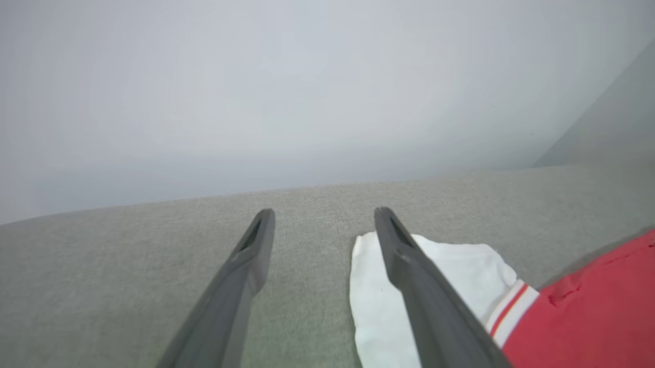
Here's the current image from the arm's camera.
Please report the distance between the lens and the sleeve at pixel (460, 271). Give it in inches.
About 9.7 in
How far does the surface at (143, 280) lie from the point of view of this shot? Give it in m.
About 0.213 m
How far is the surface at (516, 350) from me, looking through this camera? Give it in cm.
About 20.0 cm
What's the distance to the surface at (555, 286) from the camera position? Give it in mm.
About 248 mm
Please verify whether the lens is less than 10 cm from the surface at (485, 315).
No
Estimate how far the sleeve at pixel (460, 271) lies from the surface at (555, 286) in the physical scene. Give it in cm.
About 10.5 cm
